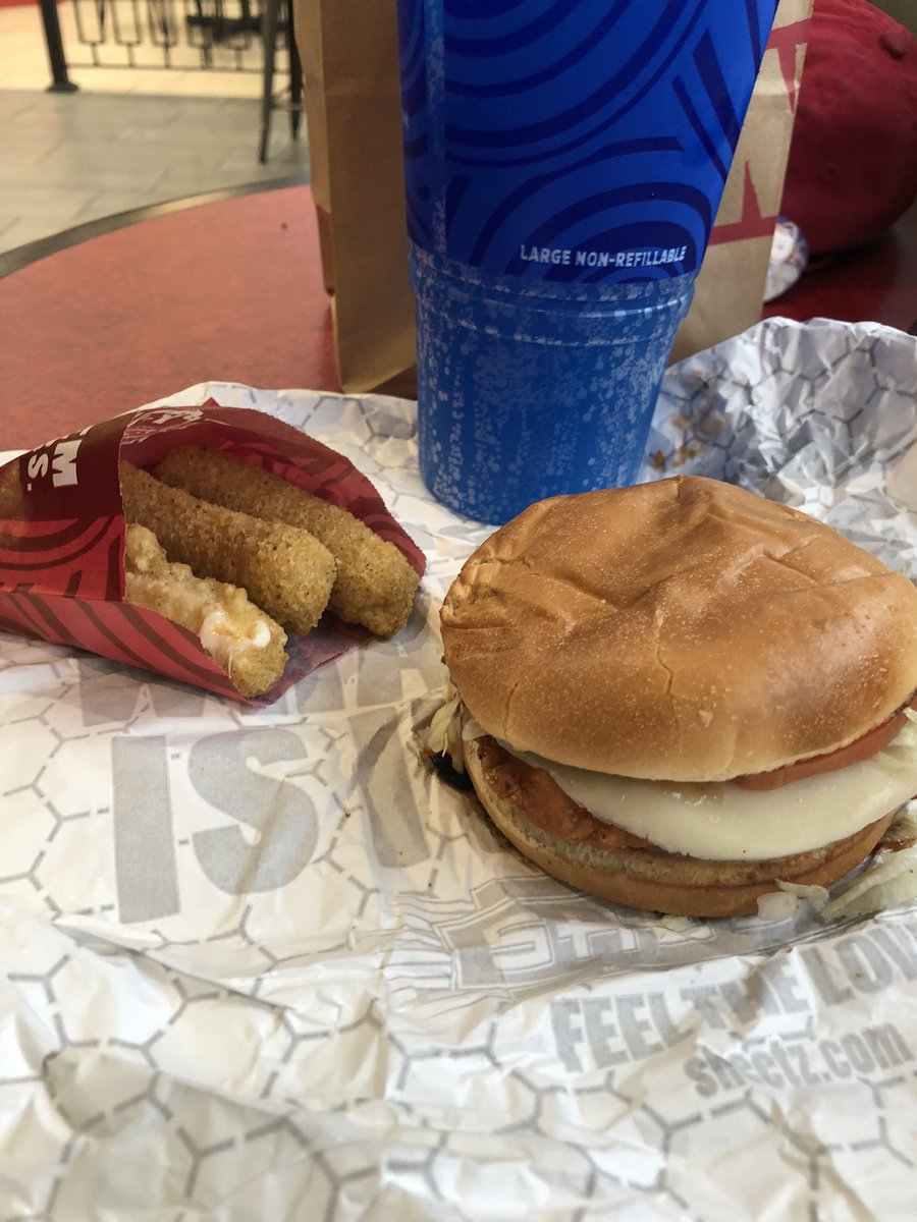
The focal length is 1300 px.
Of the two, the fried breaded stick near (337, 530) and the bottom bun near (661, 867), which is closest to the camera?
the bottom bun

Tell me how far it is between the bottom bun near (661, 867) and the fried breaded stick near (337, 530). No need to be exact.
0.13 metres

